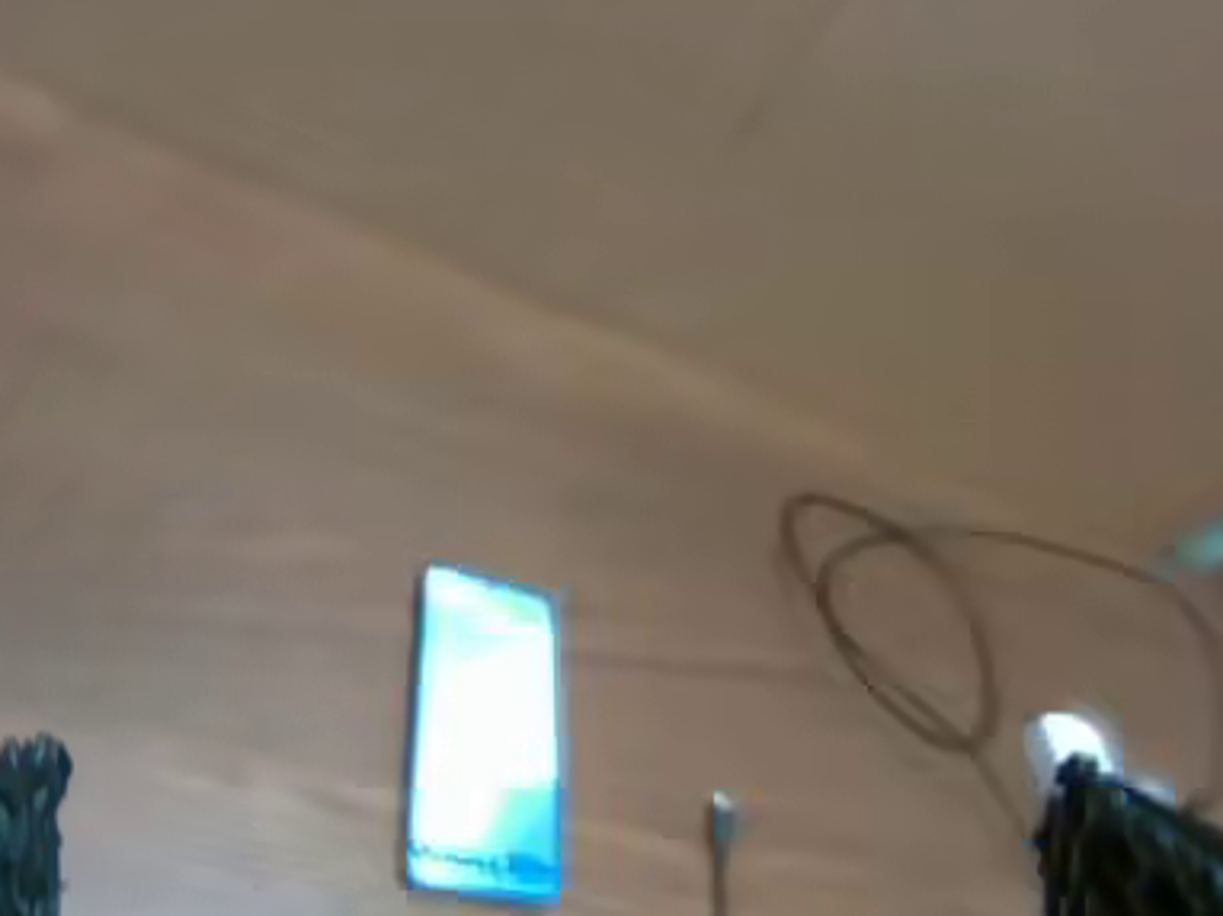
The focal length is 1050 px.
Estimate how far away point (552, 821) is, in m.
0.478
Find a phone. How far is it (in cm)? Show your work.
Position in the image: (485, 783)
Edges: (485, 578), (485, 898)
Size in the image = 898 − 578 = 320 px
Real size ≈ 15.5 cm
Depth = focal length × real size ÷ size in the image = 1050 × 15.5 ÷ 320 = 50.9 cm
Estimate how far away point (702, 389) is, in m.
0.758
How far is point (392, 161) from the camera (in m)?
0.647
